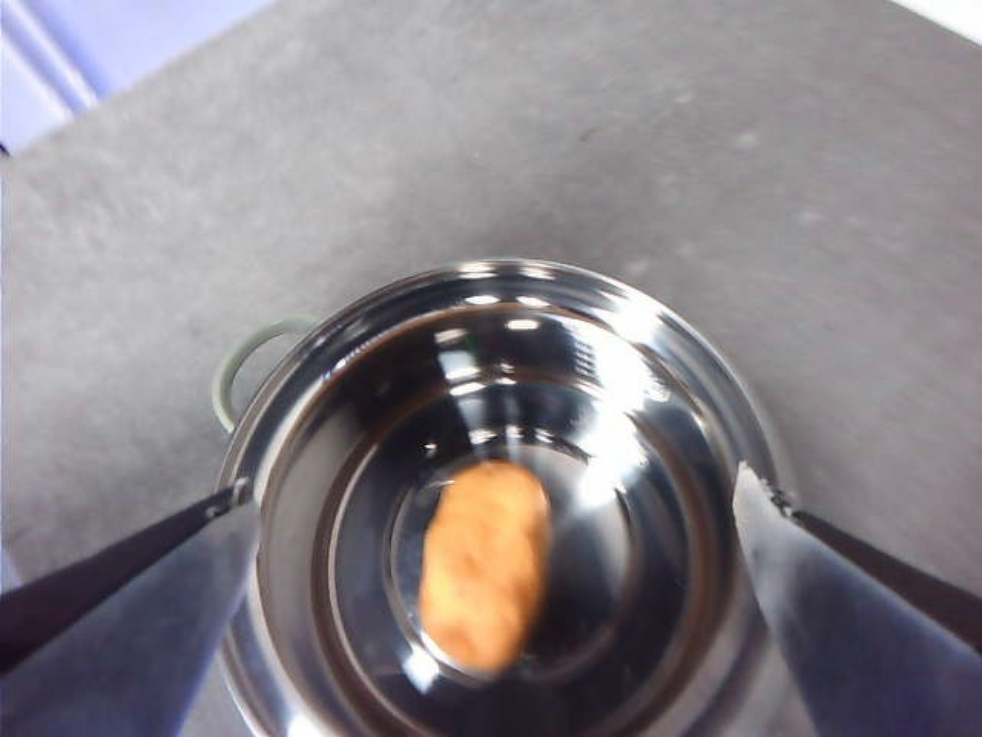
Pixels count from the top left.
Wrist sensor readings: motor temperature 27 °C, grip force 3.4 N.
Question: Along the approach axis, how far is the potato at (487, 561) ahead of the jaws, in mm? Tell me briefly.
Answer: 134 mm ahead.

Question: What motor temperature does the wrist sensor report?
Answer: The reported motor temperature is 27 °C.

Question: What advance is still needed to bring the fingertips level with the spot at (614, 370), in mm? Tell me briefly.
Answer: 192 mm in the pointing direction.

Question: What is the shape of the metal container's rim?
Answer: Round

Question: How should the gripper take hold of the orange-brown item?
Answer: Grip it gently across its narrower sides.

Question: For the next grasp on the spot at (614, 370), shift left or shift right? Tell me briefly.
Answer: The spot at (614, 370)? right.

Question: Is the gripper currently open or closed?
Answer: The gripper is open.

